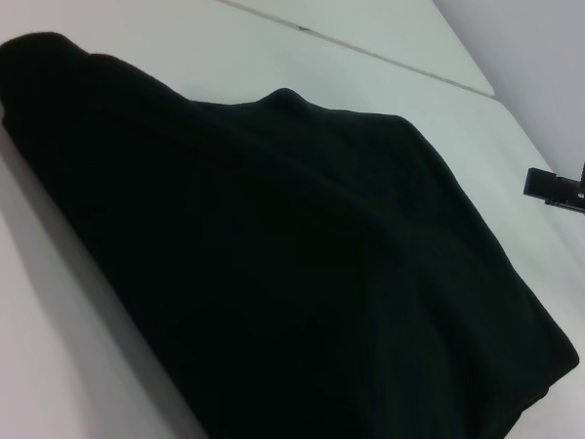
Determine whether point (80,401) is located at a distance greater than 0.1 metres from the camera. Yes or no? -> yes
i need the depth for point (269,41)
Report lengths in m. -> about 0.428 metres
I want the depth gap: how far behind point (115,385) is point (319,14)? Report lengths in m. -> about 0.335 metres
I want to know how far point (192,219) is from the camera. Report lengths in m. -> about 0.233 metres
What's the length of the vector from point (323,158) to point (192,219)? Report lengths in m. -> about 0.133 metres
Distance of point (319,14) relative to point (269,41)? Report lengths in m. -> about 0.122 metres
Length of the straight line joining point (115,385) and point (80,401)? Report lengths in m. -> about 0.013 metres
